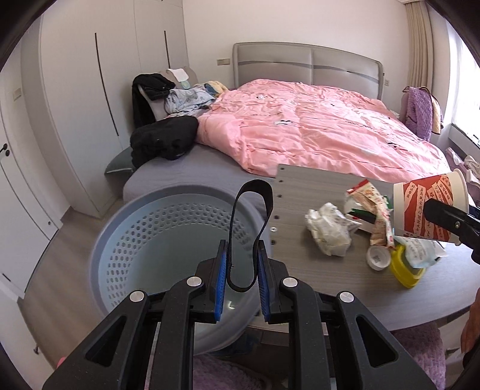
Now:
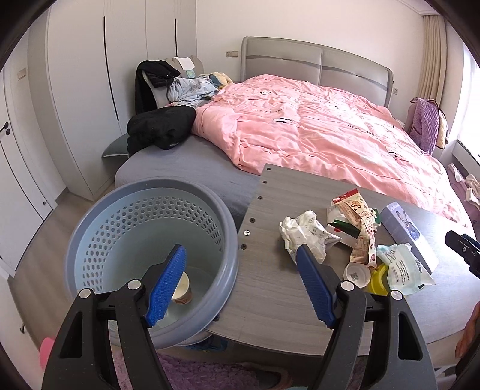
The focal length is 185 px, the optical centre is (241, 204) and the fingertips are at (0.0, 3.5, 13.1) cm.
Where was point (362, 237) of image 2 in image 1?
[380, 221]
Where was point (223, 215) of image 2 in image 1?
[251, 213]
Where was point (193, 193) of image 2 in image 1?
[215, 196]
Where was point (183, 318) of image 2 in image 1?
[226, 316]
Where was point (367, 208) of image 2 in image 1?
[379, 195]
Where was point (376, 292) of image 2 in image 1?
[397, 270]
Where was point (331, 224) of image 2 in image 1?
[349, 213]
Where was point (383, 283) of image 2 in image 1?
[403, 261]
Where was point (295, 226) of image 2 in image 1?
[319, 216]
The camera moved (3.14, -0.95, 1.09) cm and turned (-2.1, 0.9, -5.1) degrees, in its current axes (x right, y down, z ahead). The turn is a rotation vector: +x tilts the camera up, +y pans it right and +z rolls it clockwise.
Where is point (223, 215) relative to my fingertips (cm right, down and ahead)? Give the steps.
Same point in image 1: (251, 213)
Lens distortion: small
Corrected for the turn = (251, 213) rotated by (2.1, -0.9, 5.1) degrees = (248, 207)
Shift in x = 248 - 223 = 25 px
Pixels from centre = 248 - 241 = 7 px
Depth = (focal length * move right - pixels from centre * move ahead) / shift = (185 * 3.14 - 7 * 1.09) / 25 = (580.9 - 7.63) / 25 = 573.27 / 25 = 22.9 cm
Right of the camera = (x - centre x) * depth / focal length = (223 - 241) * 22.9 / 185 = -2.2 cm
Down from the camera = (y - centre y) * depth / focal length = (215 - 204) * 22.9 / 185 = 1.4 cm
From the fingertips = (right, down, depth) - fingertips = (-2.2, 1.4, 22.9) - (0.0, 3.5, 13.1) = (-2.2, -2.1, 9.8) cm
Between the fingers? no
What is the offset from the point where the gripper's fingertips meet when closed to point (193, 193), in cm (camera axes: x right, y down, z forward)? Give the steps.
Same point in image 1: (215, 196)
Lens distortion: too large to triangulate
Depth ~ 28.0 cm
Right of the camera ~ -7.4 cm
Down from the camera ~ -1.8 cm
From the fingertips = (right, down, depth) - fingertips = (-7.4, -1.8, 28.0) - (0.0, 3.5, 13.1) = (-7.4, -5.3, 14.9) cm
Between the fingers? no
